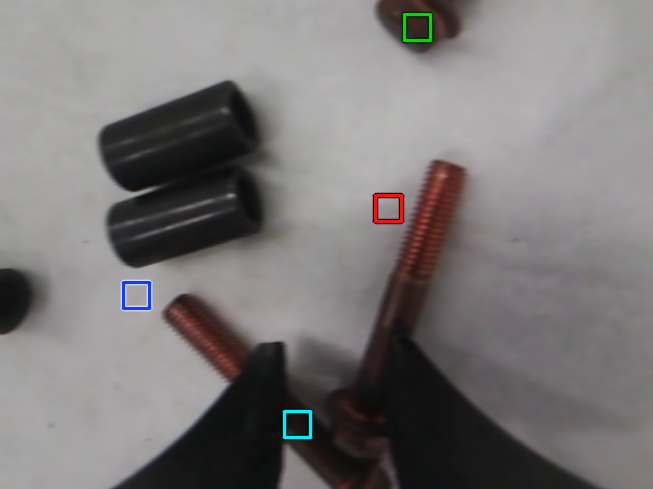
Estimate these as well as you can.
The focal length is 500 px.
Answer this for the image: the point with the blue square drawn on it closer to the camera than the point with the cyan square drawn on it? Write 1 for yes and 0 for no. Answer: 0
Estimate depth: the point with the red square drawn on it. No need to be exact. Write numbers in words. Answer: One hundred twenty-eight millimetres
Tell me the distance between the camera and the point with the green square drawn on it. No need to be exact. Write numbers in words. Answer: One hundred six millimetres
